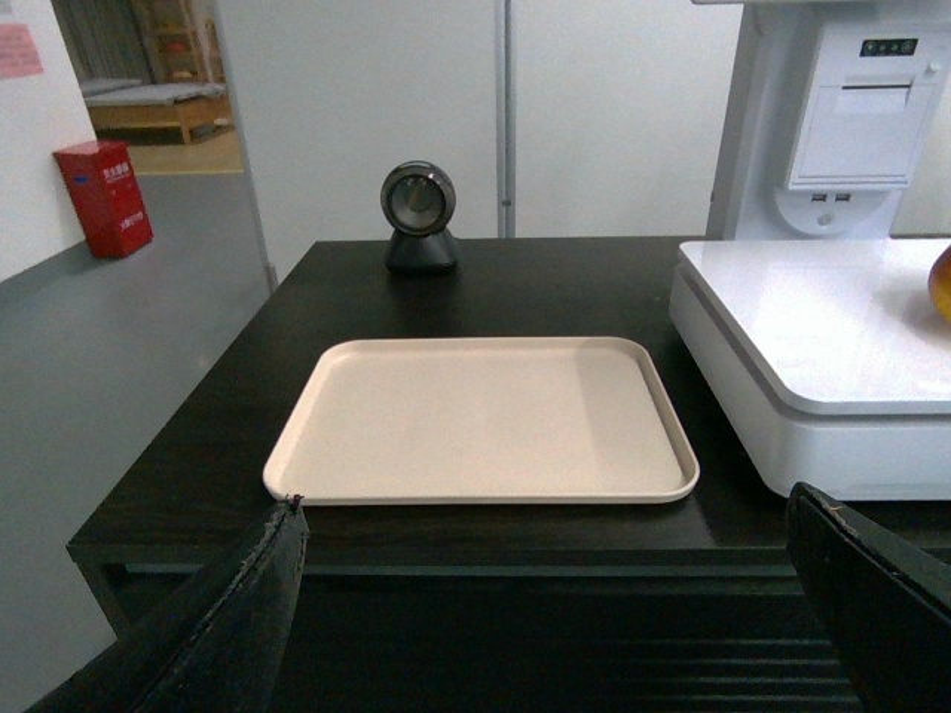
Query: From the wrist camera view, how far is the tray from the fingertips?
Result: 37.9 centimetres
